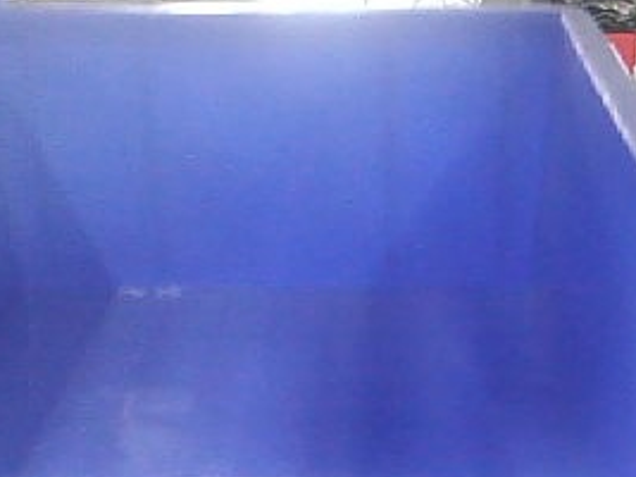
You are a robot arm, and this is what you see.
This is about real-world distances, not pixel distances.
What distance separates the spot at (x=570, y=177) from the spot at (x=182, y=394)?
22.6 centimetres
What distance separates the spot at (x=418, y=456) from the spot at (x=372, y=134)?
21.2 centimetres
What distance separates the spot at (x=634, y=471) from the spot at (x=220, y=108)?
34.8 centimetres
